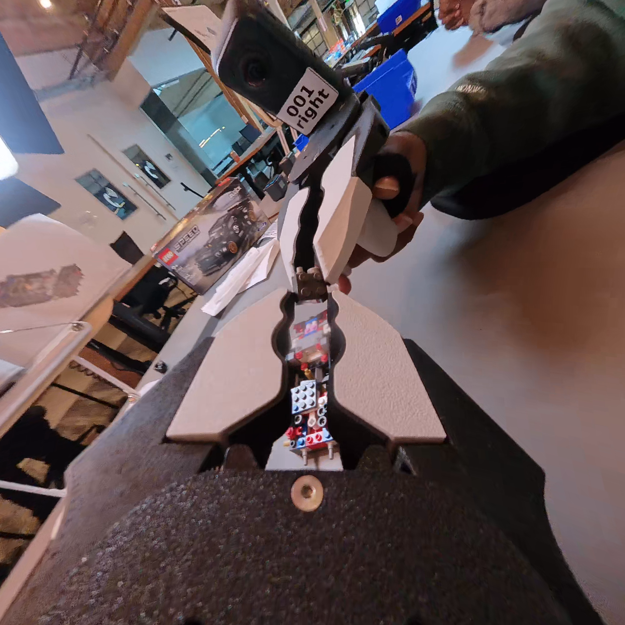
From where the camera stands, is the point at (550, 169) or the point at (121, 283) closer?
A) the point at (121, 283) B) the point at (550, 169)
B) the point at (550, 169)
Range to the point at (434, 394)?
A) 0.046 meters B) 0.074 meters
B) 0.074 meters
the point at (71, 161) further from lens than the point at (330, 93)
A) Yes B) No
A) Yes
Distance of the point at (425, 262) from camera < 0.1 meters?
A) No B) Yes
A) No
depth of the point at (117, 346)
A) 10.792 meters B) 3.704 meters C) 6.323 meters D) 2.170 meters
B) 3.704 meters
